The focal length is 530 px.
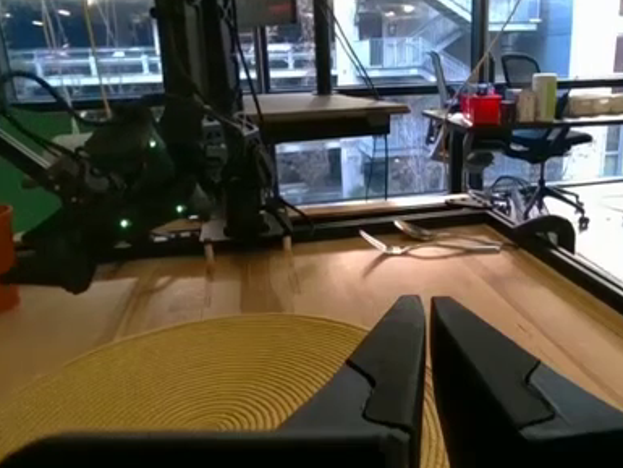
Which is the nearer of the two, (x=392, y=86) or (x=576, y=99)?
(x=576, y=99)

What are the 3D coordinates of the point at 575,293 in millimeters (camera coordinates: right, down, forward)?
(285, 65, 535)

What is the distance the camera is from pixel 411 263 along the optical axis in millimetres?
650

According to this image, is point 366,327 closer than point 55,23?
Yes

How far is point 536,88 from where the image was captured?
2210 mm

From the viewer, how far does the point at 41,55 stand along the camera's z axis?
10.760 ft

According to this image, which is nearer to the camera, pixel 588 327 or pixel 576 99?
pixel 588 327

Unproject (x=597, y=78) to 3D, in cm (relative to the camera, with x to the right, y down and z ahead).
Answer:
(198.7, -108.1, 339.4)

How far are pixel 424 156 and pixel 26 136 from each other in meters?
2.909

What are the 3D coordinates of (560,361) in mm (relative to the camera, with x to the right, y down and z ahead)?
(209, 108, 418)

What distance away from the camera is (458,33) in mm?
3347

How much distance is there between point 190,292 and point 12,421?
233 millimetres

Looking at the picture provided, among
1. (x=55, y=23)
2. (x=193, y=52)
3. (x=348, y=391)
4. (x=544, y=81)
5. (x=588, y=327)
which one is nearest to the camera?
(x=348, y=391)

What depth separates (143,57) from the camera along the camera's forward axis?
10.885 feet

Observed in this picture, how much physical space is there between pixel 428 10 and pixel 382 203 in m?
2.891

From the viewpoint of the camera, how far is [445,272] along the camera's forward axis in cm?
61.4

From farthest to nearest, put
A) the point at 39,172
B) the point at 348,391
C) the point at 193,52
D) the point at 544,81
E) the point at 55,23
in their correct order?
the point at 55,23
the point at 544,81
the point at 39,172
the point at 193,52
the point at 348,391

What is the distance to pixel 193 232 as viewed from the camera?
771 millimetres

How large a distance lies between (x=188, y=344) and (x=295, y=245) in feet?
0.902

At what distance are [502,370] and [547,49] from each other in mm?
3845

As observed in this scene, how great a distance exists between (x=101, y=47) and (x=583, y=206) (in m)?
3.179

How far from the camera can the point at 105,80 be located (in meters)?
3.343

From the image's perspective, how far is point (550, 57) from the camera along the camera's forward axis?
3355 millimetres
